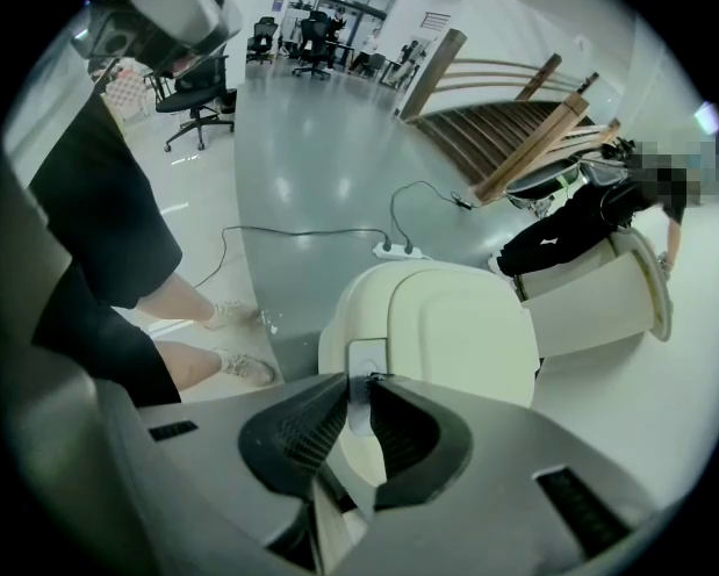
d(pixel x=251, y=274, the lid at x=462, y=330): 59.9 cm
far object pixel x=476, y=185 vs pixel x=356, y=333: pixel x=476, y=185
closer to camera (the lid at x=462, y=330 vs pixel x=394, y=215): the lid at x=462, y=330
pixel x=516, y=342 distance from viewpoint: 17.6 cm
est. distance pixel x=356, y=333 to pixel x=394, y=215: 85.8 cm
